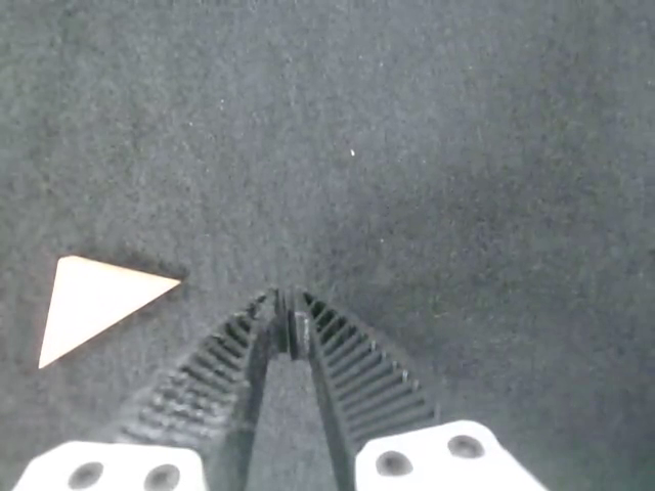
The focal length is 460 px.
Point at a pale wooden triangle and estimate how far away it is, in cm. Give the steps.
Position in the image: (97, 299)
Opposite edges: (68, 256), (110, 326)
Apparent size = sqrt((110 - 68)^2 + (326 - 256)^2) = 82 px
Real size ≈ 2.4 cm
Distance from the camera = focal length * real size / apparent size = 460 * 2.4 / 82 = 13.5 cm
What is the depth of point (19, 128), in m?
0.146
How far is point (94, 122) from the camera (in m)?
0.145
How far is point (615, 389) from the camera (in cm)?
14.4
